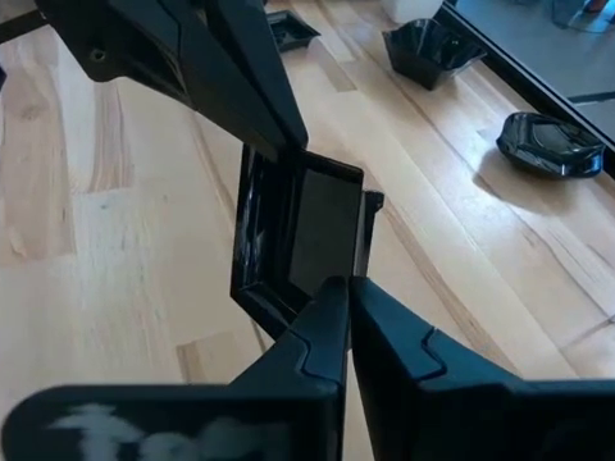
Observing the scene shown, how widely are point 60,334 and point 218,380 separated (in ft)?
0.291

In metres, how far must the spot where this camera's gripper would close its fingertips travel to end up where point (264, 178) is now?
0.047

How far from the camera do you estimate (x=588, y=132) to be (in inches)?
15.08

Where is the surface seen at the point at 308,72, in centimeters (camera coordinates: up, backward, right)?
(16.1, -42.3, 0.1)

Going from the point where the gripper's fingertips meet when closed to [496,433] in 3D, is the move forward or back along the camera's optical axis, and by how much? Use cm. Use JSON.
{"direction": "back", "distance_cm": 7.1}

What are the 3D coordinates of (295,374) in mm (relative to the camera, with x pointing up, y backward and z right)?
(-21, -61, -2)

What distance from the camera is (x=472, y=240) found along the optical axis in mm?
309

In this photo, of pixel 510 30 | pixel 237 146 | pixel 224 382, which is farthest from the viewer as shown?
pixel 510 30

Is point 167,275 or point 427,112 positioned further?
point 427,112

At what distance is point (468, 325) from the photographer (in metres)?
0.263

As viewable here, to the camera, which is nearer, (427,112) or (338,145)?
(338,145)

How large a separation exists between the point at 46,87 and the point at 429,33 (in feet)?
1.262

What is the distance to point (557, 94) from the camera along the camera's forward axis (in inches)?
16.90

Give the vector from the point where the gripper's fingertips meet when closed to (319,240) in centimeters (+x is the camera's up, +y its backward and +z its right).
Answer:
(1.5, -1.4, -0.9)

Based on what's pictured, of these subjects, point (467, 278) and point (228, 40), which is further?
point (467, 278)

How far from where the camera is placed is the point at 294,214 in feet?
0.423

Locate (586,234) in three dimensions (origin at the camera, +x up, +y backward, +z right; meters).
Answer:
(-0.004, -0.330, 0.225)

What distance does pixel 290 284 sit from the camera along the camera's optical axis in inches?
5.41

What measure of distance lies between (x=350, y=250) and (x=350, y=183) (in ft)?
0.060

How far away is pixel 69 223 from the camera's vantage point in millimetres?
271

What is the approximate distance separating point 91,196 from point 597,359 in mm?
349

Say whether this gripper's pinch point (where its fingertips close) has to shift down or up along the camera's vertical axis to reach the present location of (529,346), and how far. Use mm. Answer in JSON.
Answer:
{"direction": "down", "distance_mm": 55}

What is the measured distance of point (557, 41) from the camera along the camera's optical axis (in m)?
2.645

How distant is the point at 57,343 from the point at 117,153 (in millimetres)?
151

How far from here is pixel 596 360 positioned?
0.259m

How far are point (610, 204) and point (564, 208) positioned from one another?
0.163 ft

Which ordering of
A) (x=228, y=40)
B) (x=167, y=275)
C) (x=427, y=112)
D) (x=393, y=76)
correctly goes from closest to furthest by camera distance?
(x=228, y=40) → (x=167, y=275) → (x=427, y=112) → (x=393, y=76)
